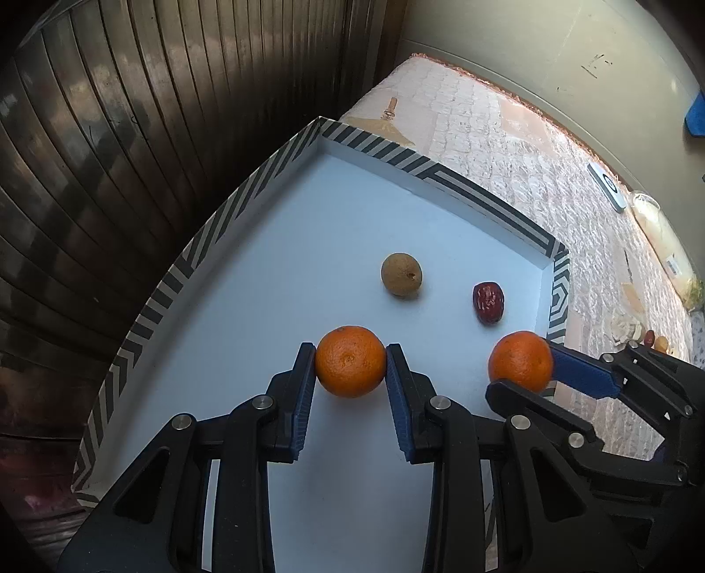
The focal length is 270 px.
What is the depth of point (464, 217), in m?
0.196
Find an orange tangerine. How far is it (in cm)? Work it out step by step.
Pixel: (350, 360)
Endpoints: (351, 325), (351, 398)
Apparent size = 398 - 325 = 73 px
True size: about 3.1 cm
Distance = focal length * true size / apparent size = 270 * 3.1 / 73 = 11.5 cm
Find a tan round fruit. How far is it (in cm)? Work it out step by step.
Pixel: (401, 275)
Endpoints: (401, 252), (401, 299)
Apparent size = 299 - 252 = 47 px
True size: about 2.7 cm
Distance = focal length * true size / apparent size = 270 * 2.7 / 47 = 15.5 cm
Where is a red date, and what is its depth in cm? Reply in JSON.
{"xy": [488, 302], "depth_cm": 15.5}
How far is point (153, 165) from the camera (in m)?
0.171
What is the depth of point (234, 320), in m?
0.151
